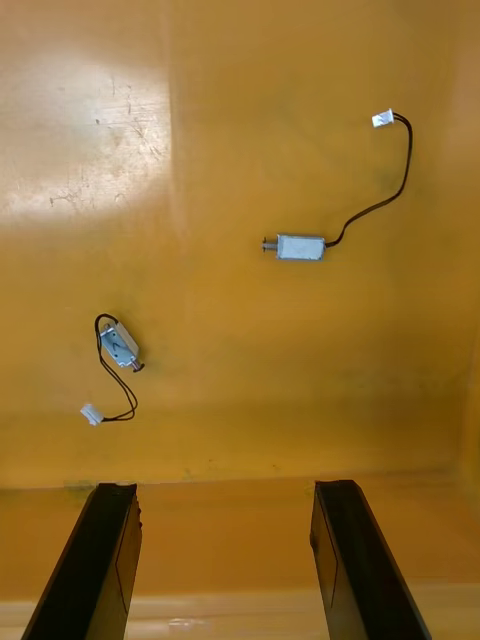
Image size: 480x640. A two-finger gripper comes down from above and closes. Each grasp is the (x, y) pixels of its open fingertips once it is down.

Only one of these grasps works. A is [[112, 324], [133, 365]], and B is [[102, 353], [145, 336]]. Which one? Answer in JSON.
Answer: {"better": "B", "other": "slips"}

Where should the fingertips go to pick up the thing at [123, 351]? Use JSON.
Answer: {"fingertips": [[94, 355], [148, 327]]}

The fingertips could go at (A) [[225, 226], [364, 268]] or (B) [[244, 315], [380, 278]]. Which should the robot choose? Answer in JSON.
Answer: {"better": "A", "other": "misses"}

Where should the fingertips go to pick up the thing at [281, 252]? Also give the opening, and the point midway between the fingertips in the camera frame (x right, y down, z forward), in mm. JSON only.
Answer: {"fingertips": [[293, 279], [303, 210]], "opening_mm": 33, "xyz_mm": [32, -31, 187]}

